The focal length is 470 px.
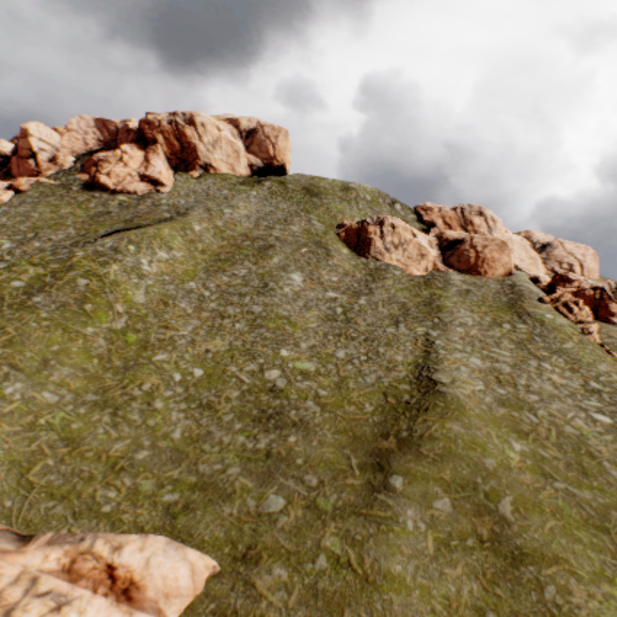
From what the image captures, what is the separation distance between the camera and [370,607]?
19.2 meters

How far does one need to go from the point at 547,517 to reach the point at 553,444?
691cm

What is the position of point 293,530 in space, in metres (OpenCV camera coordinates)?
(-0.56, 10.62, 23.34)

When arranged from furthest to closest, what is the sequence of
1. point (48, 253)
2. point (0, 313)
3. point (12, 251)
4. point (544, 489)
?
point (12, 251) → point (48, 253) → point (0, 313) → point (544, 489)

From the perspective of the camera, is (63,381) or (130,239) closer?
(63,381)

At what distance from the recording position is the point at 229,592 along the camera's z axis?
20667mm

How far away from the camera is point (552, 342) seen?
41.9 metres

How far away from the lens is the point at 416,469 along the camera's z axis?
26.4 m

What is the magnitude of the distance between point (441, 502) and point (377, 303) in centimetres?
2725

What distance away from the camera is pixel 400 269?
58.8 metres

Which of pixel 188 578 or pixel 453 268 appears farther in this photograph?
pixel 453 268

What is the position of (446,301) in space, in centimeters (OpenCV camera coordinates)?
(1514, -76, 4918)

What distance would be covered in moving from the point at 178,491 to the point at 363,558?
10.9 m

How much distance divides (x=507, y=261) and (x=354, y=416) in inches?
1486

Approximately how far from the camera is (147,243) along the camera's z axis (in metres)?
51.6

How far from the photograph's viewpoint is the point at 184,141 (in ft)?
264

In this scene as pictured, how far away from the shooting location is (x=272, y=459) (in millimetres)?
28591

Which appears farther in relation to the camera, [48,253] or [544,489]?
[48,253]

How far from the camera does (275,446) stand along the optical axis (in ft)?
97.4

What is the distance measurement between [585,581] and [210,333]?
32.2m

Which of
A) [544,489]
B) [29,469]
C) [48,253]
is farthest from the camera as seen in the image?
[48,253]

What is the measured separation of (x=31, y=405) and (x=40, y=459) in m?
4.54

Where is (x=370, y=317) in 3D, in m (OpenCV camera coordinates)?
(6.41, 0.87, 46.25)
